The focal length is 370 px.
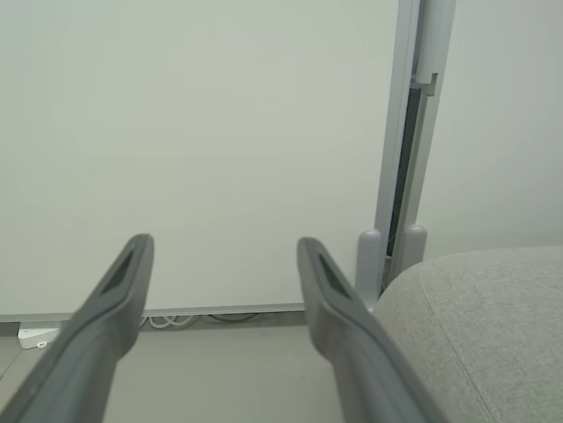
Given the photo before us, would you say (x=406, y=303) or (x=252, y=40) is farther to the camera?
(x=252, y=40)

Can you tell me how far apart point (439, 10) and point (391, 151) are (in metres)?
0.204

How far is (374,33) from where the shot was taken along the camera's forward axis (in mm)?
543

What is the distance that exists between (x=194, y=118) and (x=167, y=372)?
482 mm

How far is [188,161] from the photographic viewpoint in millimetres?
592

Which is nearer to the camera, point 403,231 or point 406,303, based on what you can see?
point 406,303

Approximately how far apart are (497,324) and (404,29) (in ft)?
1.367

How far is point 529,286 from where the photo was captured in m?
0.353

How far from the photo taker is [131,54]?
1.682 ft

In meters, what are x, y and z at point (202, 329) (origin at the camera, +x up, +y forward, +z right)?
(-0.262, 0.783, -0.175)

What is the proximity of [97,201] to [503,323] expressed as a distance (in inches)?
23.24

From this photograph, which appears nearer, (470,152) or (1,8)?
(1,8)

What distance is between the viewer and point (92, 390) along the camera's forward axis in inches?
2.45

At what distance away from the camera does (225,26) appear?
1.687 feet

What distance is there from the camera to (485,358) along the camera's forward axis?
29.3 centimetres

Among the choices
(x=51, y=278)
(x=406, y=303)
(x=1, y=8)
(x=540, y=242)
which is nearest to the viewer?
(x=406, y=303)

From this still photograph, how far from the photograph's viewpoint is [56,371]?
0.059 meters

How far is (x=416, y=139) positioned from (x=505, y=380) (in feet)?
1.401

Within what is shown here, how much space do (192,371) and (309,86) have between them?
0.553 m

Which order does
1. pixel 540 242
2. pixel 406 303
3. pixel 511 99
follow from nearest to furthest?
pixel 406 303 → pixel 511 99 → pixel 540 242

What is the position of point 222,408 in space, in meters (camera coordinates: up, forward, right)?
(-0.343, 0.609, -0.102)

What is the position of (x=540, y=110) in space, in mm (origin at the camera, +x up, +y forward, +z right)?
(156, 619, 400)

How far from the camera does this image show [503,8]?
0.547m
